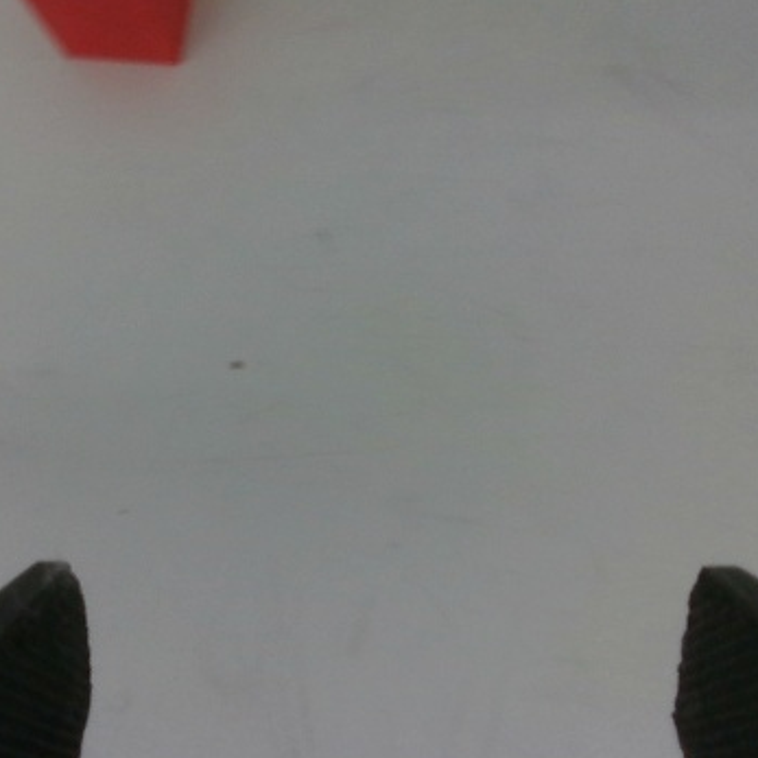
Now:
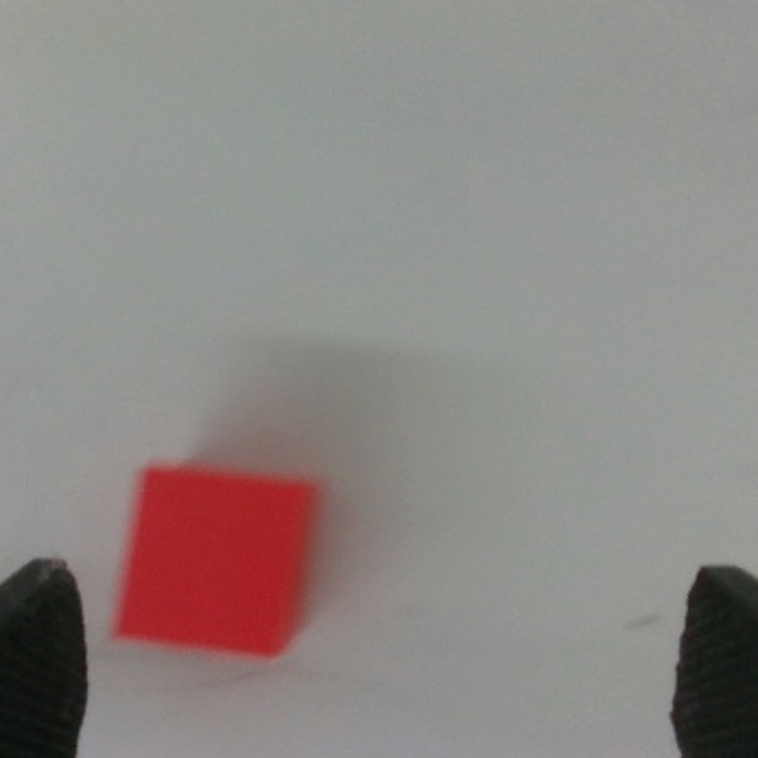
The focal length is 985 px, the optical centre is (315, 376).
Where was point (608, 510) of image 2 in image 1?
[196, 281]
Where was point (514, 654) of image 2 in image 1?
[115, 402]
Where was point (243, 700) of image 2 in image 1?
out of view
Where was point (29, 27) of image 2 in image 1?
out of view
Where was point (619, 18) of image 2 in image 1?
out of view
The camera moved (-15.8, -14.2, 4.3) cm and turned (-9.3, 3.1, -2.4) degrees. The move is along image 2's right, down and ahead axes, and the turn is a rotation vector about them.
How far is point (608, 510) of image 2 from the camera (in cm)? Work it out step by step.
Match in image 1: (196, 281)
Lens distortion: small
Without the rotation = (196, 281) rotated by (9.3, -3.1, 2.4) degrees = (145, 108)
Disparity in x = 145 - 608 = -463 px
Pixels from centre = 145 - 315 = -170 px
Depth = (focal length × move right - pixels from centre × move ahead) / disparity = (985 × (-15.8) - (-170) × 4.3) / (-463) = (-15563 - (-731)) / (-463) = -14832 / (-463) = 32.0 cm
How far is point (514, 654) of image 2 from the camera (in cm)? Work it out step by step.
Match in image 1: (115, 402)
Lens distortion: small
Without the rotation = (115, 402) rotated by (9.3, -3.1, 2.4) degrees = (59, 231)
Disparity in x = 59 - 514 = -455 px
Pixels from centre = 59 - 315 = -256 px
Depth = (focal length × move right - pixels from centre × move ahead) / disparity = (985 × (-15.8) - (-256) × 4.3) / (-455) = (-15563 - (-1100.8)) / (-455) = -14462.2 / (-455) = 31.8 cm
